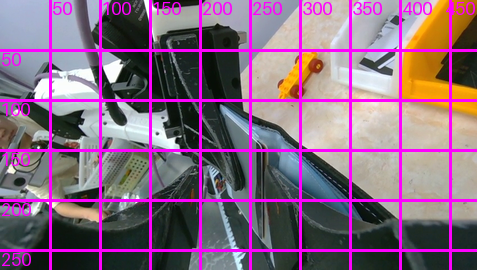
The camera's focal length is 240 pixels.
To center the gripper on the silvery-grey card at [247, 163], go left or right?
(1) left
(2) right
2

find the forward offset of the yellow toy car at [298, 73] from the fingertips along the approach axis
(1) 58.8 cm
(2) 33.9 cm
2

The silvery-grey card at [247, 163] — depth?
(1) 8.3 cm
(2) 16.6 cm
2

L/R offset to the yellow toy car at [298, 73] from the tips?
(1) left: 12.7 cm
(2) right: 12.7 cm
2

